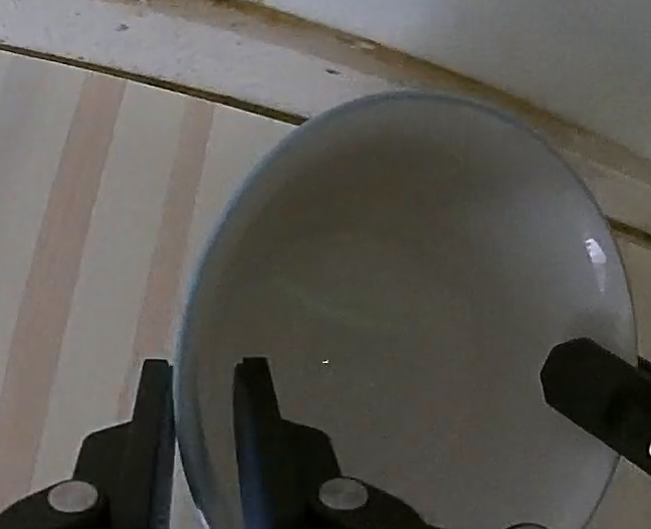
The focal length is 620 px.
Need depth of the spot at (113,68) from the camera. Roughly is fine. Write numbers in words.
twenty-two centimetres

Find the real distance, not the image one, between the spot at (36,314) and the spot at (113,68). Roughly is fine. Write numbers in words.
ten centimetres

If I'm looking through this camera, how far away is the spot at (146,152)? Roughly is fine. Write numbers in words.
twenty-two centimetres

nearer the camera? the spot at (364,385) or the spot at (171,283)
the spot at (364,385)

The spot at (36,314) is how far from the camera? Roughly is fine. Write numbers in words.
nineteen centimetres

